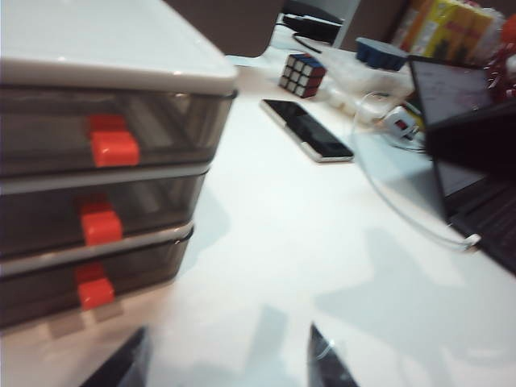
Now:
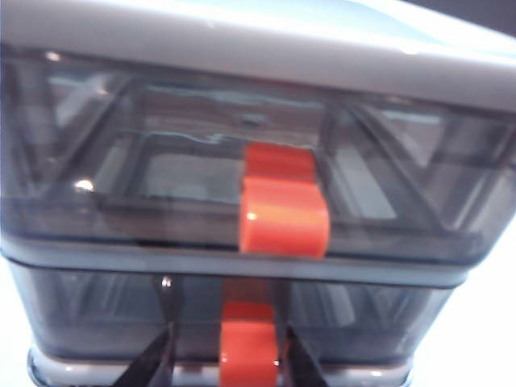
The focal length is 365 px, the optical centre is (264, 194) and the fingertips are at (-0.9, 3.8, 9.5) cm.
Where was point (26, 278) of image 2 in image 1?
out of view
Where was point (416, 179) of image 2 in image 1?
[181, 121]
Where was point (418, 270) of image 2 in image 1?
[185, 167]
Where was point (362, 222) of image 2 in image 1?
[154, 148]
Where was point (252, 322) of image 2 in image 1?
[100, 212]
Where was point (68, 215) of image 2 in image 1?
out of view
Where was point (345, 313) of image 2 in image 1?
[152, 205]
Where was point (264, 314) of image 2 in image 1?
[108, 206]
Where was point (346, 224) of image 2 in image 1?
[145, 151]
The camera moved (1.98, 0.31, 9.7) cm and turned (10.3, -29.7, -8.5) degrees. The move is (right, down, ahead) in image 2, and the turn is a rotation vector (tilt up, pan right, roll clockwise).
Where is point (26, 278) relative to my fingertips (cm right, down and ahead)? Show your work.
In image 1: out of view, so can't triangulate
Estimated depth: about 9.3 cm
Right of the camera = (x - centre x) * depth / focal length = (26 - 264) * 9.3 / 365 = -6.1 cm
Down from the camera = (y - centre y) * depth / focal length = (278 - 194) * 9.3 / 365 = 2.1 cm
From the fingertips = (right, down, depth) - fingertips = (-6.1, 2.1, 9.3) - (-0.9, 3.8, 9.5) = (-5.2, -1.7, -0.2) cm
Between the fingers? no
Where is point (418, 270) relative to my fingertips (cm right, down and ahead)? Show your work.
In image 1: (185, 167)
Lens distortion: small
Without the rotation = (185, 167) rotated by (-10.3, 29.7, 8.5) degrees = (379, 237)
Parallax in x = 379 - 418 = -39 px
Pixels from centre = 379 - 264 = 115 px
Depth = (focal length * move right - pixels from centre * move ahead) / parallax = (365 * 1.98 - 115 * 9.7) / (-39) = (722.7 - 1115.5) / (-39) = -392.8 / (-39) = 10.1 cm
Right of the camera = (x - centre x) * depth / focal length = (418 - 264) * 10.1 / 365 = 4.3 cm
Down from the camera = (y - centre y) * depth / focal length = (270 - 194) * 10.1 / 365 = 2.1 cm
From the fingertips = (right, down, depth) - fingertips = (4.3, 2.1, 10.1) - (-0.9, 3.8, 9.5) = (5.2, -1.7, 0.6) cm
Between the fingers? no
